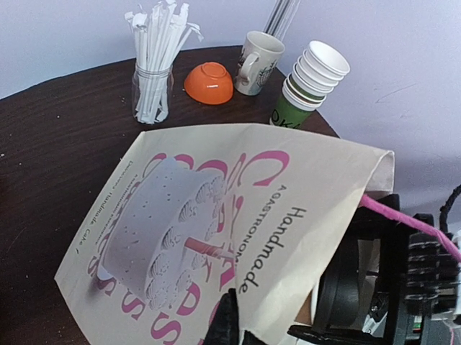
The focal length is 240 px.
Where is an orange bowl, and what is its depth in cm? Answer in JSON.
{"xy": [209, 84], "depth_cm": 49.0}
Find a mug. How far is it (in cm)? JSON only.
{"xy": [263, 50], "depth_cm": 45.0}
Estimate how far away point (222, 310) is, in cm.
7.6
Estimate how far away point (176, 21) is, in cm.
28.6
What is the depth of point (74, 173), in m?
0.344
